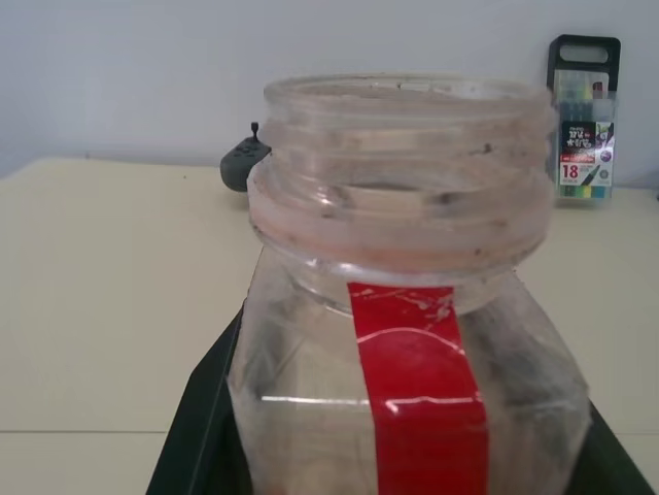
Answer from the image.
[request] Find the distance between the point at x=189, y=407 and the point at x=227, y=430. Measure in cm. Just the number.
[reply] 0.9
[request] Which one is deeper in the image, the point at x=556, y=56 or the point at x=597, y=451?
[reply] point at x=556, y=56
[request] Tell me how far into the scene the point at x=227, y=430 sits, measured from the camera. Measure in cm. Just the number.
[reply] 6.2
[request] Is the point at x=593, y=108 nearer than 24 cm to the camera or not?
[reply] nope
